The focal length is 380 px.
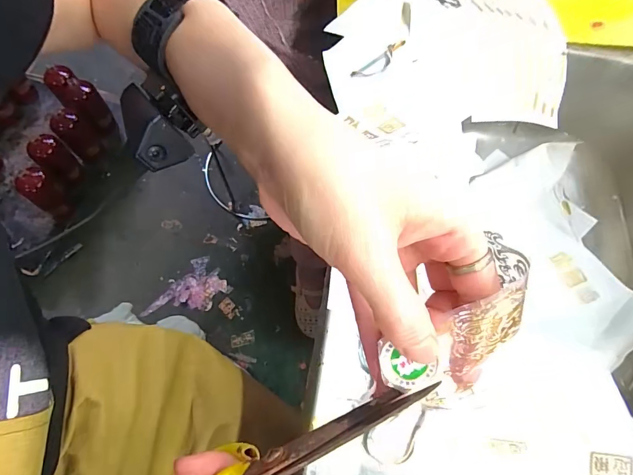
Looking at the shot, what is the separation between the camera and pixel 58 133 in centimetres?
106.6

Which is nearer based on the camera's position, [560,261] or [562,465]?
[562,465]

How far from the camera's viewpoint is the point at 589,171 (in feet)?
1.874

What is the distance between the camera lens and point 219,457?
20.9cm

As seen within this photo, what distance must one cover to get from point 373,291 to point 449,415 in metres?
0.223

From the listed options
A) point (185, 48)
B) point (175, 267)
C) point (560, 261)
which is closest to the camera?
point (185, 48)

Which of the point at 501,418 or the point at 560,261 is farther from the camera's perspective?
the point at 560,261

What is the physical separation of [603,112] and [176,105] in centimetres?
58.1

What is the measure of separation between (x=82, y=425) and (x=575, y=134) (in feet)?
2.327

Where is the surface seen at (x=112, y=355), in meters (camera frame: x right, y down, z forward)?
(-0.207, 0.120, 0.370)

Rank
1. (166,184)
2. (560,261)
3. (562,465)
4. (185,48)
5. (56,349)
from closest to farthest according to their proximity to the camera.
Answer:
(185,48)
(562,465)
(56,349)
(560,261)
(166,184)

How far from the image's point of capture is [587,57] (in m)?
0.497

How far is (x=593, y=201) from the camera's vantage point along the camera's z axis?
56.9 cm

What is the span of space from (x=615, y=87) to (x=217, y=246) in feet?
3.129

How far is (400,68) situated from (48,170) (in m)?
0.973

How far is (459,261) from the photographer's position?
0.566 feet

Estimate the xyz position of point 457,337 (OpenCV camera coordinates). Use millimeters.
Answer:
(61, 44, 167)

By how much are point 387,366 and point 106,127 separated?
4.063ft

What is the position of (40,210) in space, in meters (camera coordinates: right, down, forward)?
(-0.753, -0.073, 0.995)

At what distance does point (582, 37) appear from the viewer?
0.485 m

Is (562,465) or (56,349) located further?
(56,349)

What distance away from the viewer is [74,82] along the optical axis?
1.049 m

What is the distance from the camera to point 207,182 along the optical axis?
1.184 m
